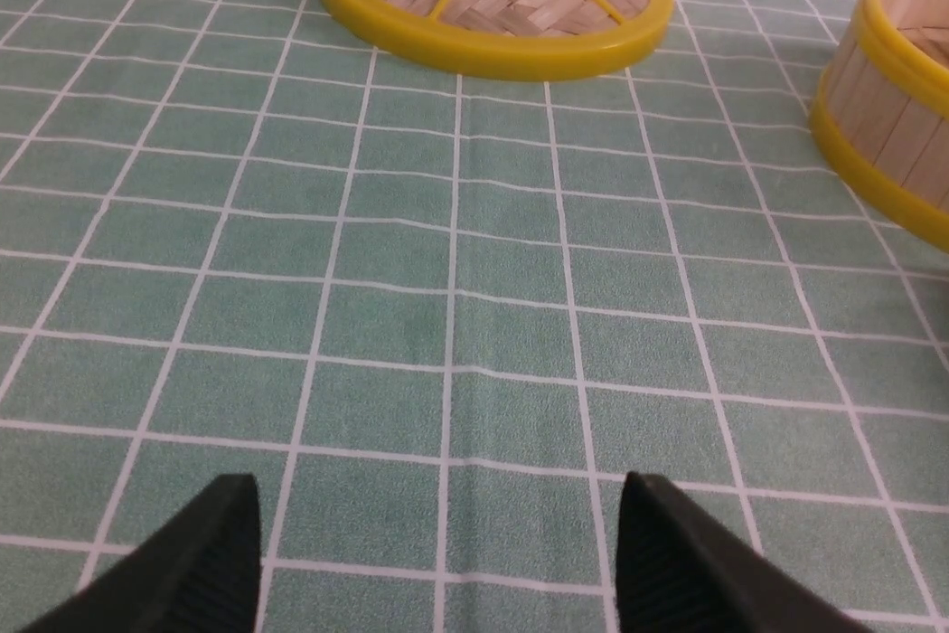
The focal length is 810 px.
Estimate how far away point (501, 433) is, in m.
0.276
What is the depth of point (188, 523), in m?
0.097
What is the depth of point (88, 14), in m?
0.470
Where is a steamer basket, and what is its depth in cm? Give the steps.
Position in the image: (501, 30)
Endpoints: (352, 31), (665, 31)
Size in the image = 665 - 352 = 313 px
True size ~ 18.4 cm
Distance from the camera = focal length * true size / size in the image = 810 * 18.4 / 313 = 47.6 cm
